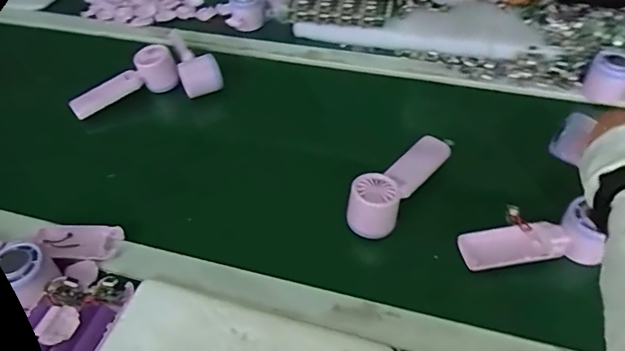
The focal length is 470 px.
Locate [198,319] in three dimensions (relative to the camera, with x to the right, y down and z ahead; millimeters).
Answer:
(-112, 142, 464)

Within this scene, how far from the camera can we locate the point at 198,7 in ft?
2.864

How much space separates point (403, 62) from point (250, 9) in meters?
0.283

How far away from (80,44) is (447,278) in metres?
0.759

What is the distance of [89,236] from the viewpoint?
53.2 centimetres

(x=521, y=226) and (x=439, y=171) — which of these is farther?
(x=439, y=171)

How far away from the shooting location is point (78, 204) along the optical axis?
0.790m

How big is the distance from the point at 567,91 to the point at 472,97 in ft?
0.445

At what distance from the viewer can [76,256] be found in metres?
0.514

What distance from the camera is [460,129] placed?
26.94 inches

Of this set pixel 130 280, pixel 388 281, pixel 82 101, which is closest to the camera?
pixel 130 280

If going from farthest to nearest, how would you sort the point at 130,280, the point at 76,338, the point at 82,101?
1. the point at 82,101
2. the point at 130,280
3. the point at 76,338

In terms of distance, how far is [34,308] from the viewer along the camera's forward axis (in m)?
0.452

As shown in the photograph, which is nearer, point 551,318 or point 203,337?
point 203,337

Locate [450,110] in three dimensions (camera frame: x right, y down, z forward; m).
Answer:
(0.209, -0.098, 0.715)

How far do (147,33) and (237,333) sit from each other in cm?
58.2

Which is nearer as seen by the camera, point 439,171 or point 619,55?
point 439,171

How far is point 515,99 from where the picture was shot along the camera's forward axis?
710 mm

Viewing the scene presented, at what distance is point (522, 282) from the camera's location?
1.673 feet

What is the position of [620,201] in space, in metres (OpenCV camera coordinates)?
(0.206, 0.018, 0.315)

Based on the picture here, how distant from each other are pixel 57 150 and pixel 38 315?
33.9 centimetres

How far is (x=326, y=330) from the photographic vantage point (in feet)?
1.511

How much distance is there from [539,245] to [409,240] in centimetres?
13.6
